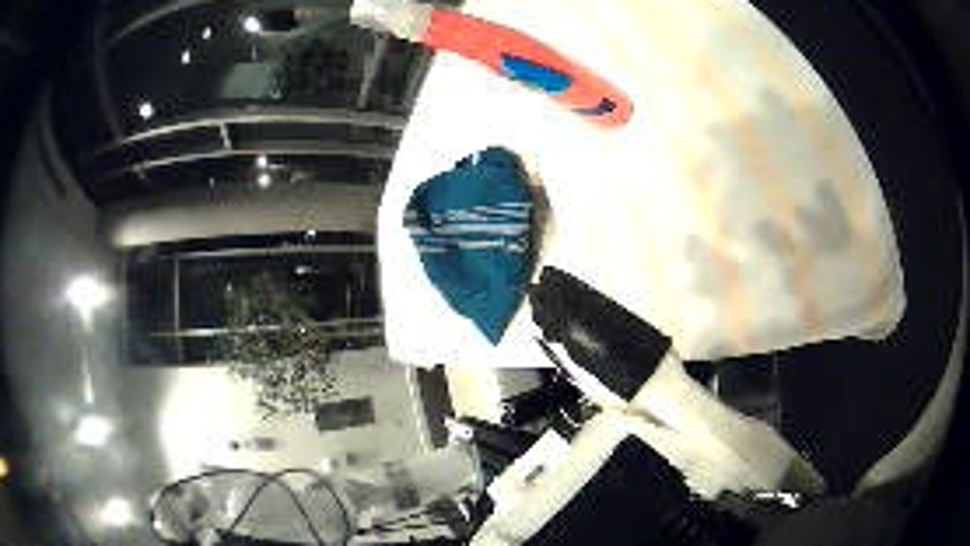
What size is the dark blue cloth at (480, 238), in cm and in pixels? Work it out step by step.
True size ≈ 23.7 cm
Opposite edges: (452, 171), (513, 313)
Size in pixels = √((513 − 452)² + (313 − 171)²) = 155 px
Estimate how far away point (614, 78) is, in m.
0.239
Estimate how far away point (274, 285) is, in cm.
191.9
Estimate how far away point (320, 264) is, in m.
3.089
